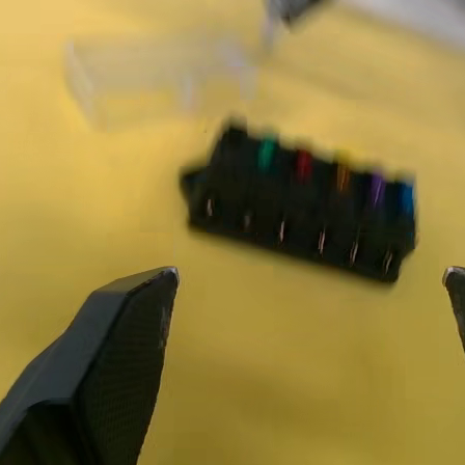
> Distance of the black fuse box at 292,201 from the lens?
Approx. 20.1 centimetres
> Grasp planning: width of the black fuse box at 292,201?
Approx. 5.5 centimetres
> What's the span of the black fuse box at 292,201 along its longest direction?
Approx. 12.1 centimetres
